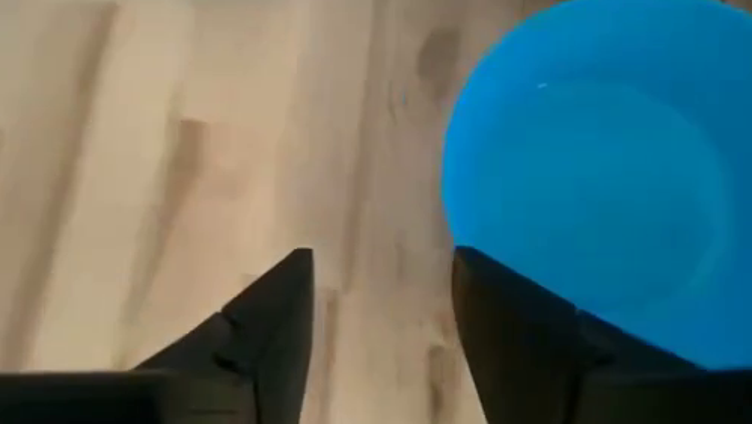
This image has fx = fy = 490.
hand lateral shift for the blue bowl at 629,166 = 4 in to the right.
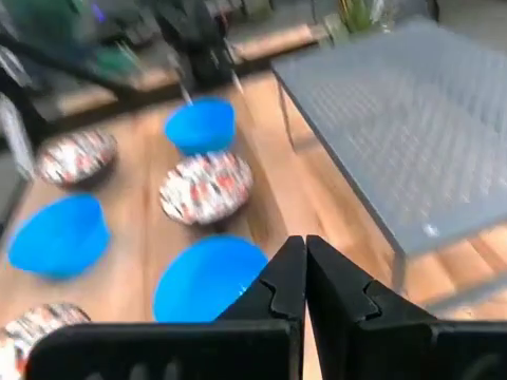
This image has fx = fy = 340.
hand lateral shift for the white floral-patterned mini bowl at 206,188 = 4 in to the left.
